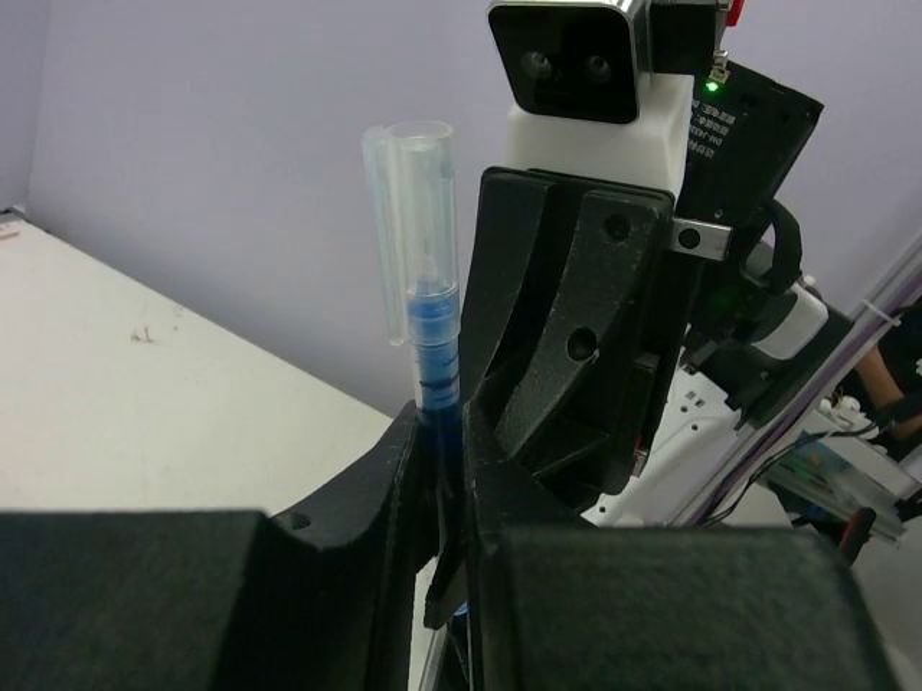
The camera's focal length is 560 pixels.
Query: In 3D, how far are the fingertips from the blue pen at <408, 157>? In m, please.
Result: 0.080 meters.
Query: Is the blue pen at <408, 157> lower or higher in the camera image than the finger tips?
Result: Higher.
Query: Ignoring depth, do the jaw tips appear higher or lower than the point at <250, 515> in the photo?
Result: Higher.
